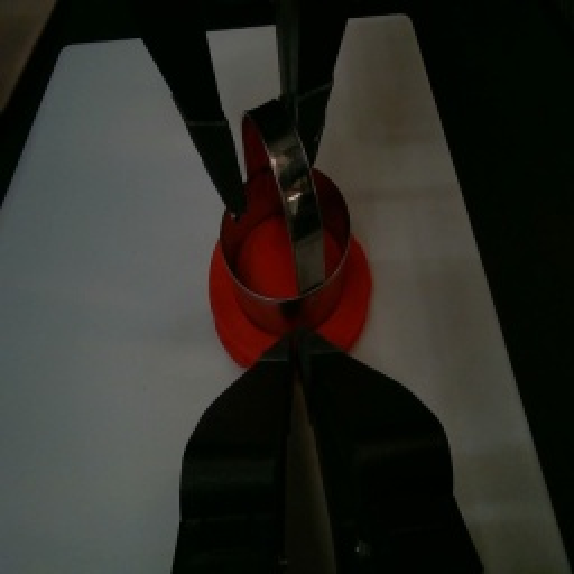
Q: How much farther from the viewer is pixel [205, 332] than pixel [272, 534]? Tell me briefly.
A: Roughly 10.8 cm.
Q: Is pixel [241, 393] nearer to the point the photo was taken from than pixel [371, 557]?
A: no
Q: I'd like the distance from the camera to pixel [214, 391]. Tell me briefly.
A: 16.4 cm or so.
